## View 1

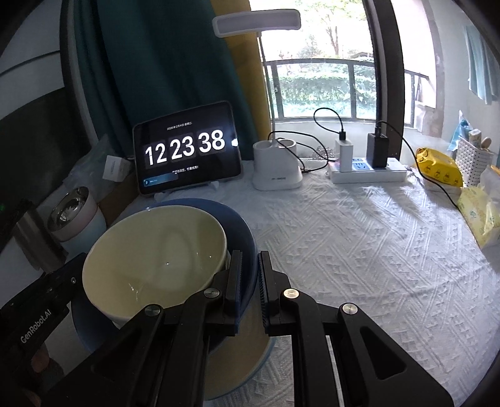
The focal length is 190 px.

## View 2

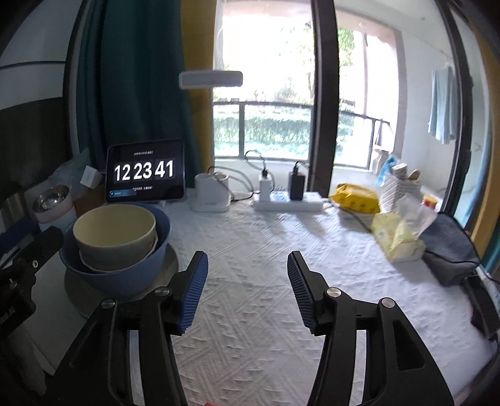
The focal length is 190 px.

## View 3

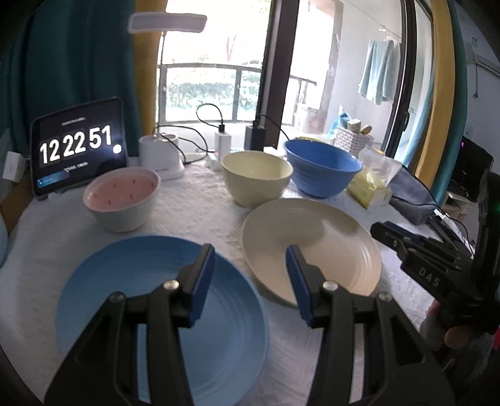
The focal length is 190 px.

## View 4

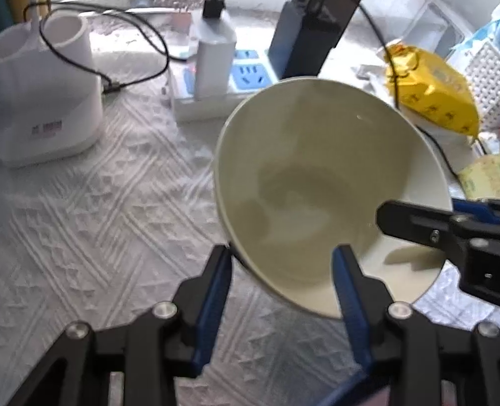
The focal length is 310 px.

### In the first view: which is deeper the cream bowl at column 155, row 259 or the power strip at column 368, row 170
The power strip

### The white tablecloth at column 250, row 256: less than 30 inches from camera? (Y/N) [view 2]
Y

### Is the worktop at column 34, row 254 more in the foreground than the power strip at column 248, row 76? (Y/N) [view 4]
Y

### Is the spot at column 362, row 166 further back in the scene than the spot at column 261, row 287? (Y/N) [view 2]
Y

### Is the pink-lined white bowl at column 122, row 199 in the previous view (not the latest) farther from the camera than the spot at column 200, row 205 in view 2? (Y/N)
N

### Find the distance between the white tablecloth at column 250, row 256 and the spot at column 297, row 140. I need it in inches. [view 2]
73.1 inches

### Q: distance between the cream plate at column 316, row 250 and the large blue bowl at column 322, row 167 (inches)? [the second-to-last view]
5.2 inches

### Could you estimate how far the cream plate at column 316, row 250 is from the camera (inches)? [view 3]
9.9 inches

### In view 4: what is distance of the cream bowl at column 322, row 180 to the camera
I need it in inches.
7.3 inches

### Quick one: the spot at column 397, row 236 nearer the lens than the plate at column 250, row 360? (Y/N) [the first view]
N

